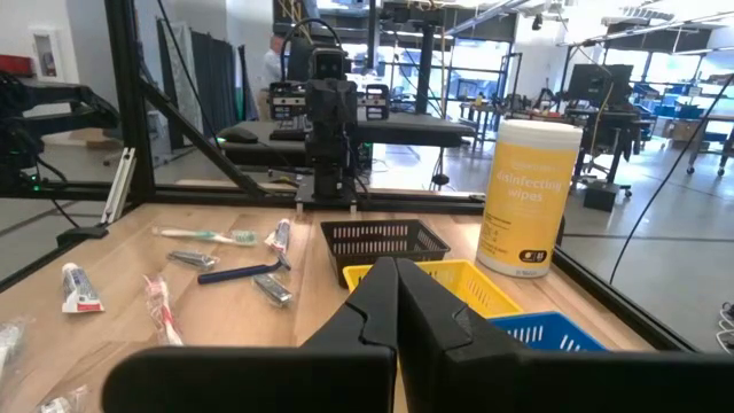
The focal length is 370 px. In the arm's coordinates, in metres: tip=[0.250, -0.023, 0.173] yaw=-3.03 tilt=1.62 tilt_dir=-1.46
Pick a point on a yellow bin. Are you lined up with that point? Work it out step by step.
Yellow bin: pixel (454, 273)
Where the gripper would land if lowered straight down: below the image
Gap right in the image ≈ 0.109 m
Gap up in the image ≈ 0.307 m
Image right, in the arm's axes = (cos(yaw), sin(yaw)) = (cos(-3.03), sin(-3.03)) = (-0.994, -0.111)
Image up, in the arm's axes = (-sin(yaw), cos(yaw)) = (0.111, -0.994)
Move = gap right × image right + gap up × image up = 0.109 × (-0.994, -0.111) + 0.307 × (0.111, -0.994) = (-0.074, -0.317) m
New position = tip + move = (0.250, -0.023) + (-0.074, -0.317) = (0.176, -0.340) m
Distance to move = √((-0.074)² + (-0.317)²) = 0.326 m
Lined up (within 0.02 m)? 0.326 ≥ 0.02, so no
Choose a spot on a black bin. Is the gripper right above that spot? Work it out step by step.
Black bin: pixel (362, 241)
Where the gripper would land if lowered straight down: below the image
Gap right in the image ≈ -0.002 m
Gap up in the image ≈ 0.407 m
Image right, in the arm's axes = (cos(yaw), sin(yaw)) = (cos(-3.03), sin(-3.03)) = (-0.994, -0.111)
Image up, in the arm's axes = (-sin(yaw), cos(yaw)) = (0.111, -0.994)
Move = gap right × image right + gap up × image up = -0.002 × (-0.994, -0.111) + 0.407 × (0.111, -0.994) = (0.047, -0.404) m
New position = tip + move = (0.250, -0.023) + (0.047, -0.404) = (0.297, -0.427) m
Distance to move = √(0.047² + (-0.404)²) = 0.407 m
Lined up (within 0.02 m)? 0.407 ≥ 0.02, so no
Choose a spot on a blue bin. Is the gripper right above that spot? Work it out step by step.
Blue bin: pixel (544, 330)
Where the gripper would land if lowered straight down: below the image
Gap right in the image ≈ 0.168 m
Gap up in the image ≈ 0.196 m
Image right, in the arm's axes = (cos(yaw), sin(yaw)) = (cos(-3.03), sin(-3.03)) = (-0.994, -0.111)
Image up, in the arm's axes = (-sin(yaw), cos(yaw)) = (0.111, -0.994)
Move = gap right × image right + gap up × image up = 0.168 × (-0.994, -0.111) + 0.196 × (0.111, -0.994) = (-0.145, -0.213) m
New position = tip + move = (0.250, -0.023) + (-0.145, -0.213) = (0.105, -0.236) m
Distance to move = √((-0.145)² + (-0.213)²) = 0.258 m
Lined up (within 0.02 m)? 0.258 ≥ 0.02, so no
